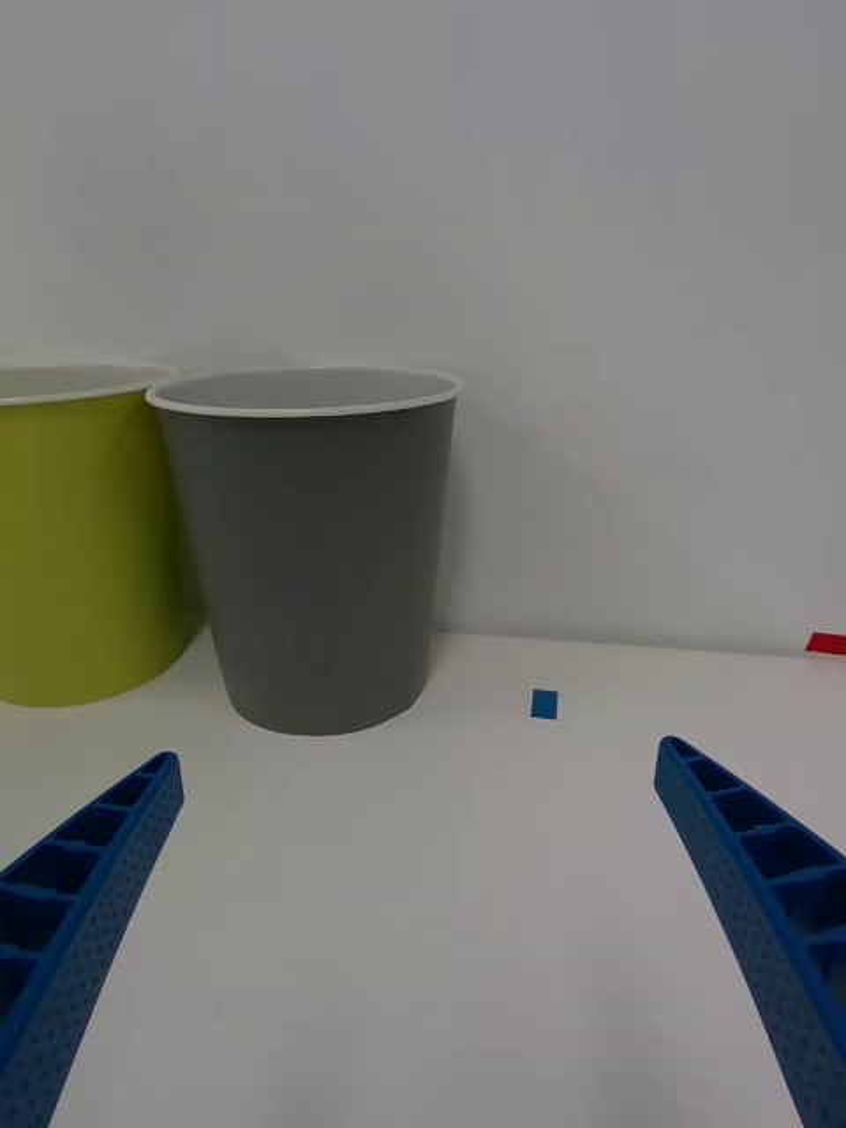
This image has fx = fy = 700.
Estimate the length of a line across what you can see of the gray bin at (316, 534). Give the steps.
Real size ≈ 28.4 cm
Opposite edges: (304, 371), (304, 734)
Size in pixels = 734 - 371 = 363 px
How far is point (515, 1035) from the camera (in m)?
0.291
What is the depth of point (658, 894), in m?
0.358
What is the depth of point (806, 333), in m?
0.495
